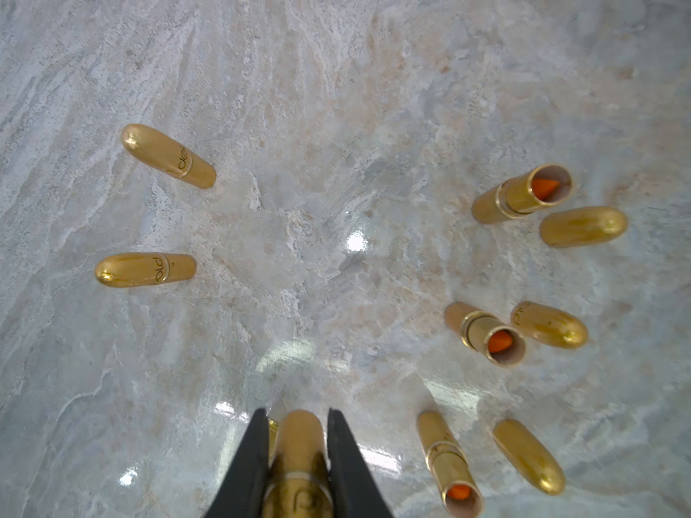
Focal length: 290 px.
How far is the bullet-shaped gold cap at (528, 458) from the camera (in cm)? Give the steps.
Real size: about 1.7 cm
Opposite edges: (517, 469), (543, 445)
Size in pixels = sqrt((543 - 517)^2 + (469 - 445)^2) = 35 px
Distance from the camera = focal length * real size / size in pixels = 290 * 1.7 / 35 = 14.1 cm
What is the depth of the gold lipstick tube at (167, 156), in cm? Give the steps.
Real size: about 1.8 cm
Opposite edges: (160, 170), (176, 141)
Size in pixels = sqrt((176 - 160)^2 + (170 - 141)^2) = 33 px
Distance from the camera = focal length * real size / size in pixels = 290 * 1.8 / 33 = 15.8 cm
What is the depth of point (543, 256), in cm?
17.1
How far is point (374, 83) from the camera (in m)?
0.191
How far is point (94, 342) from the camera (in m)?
0.233
